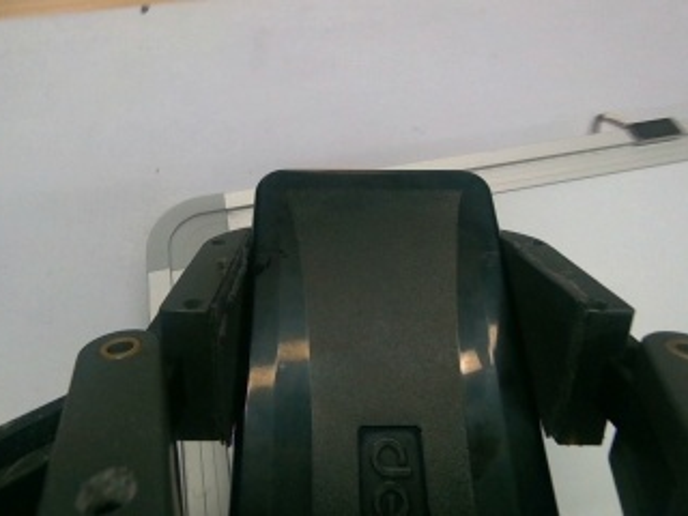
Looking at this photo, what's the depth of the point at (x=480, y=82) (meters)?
I'd say 0.201 m.

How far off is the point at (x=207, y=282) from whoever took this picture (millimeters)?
Around 77 mm.

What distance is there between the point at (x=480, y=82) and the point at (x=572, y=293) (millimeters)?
My estimate is 153 mm.

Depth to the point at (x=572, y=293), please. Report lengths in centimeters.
7.4 cm.

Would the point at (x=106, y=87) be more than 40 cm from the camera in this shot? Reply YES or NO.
NO

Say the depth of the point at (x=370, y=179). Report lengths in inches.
About 3.8 in.

